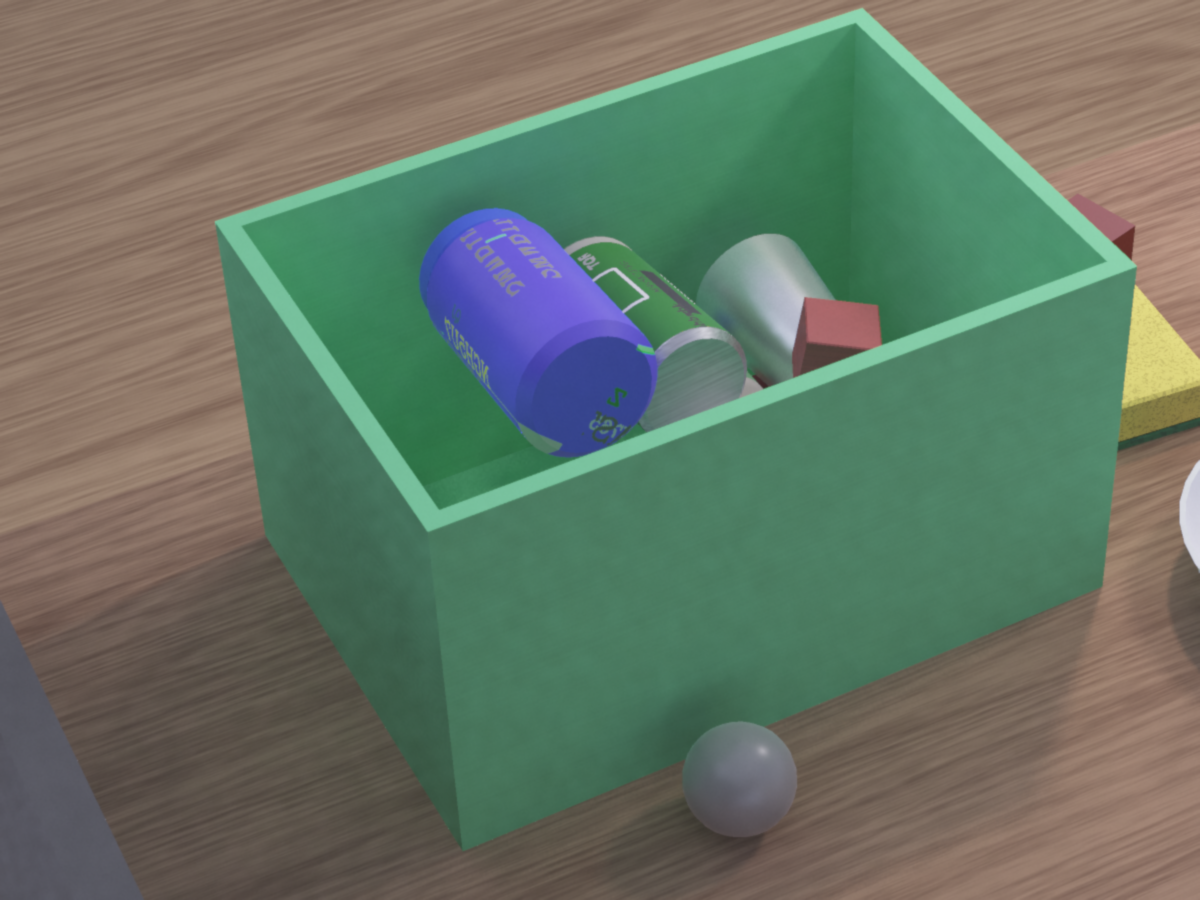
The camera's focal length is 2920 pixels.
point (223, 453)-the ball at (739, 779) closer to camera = the ball at (739, 779)
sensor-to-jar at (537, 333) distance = 1.41 m
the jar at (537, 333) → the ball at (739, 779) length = 0.24 m
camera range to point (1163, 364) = 1.65 m
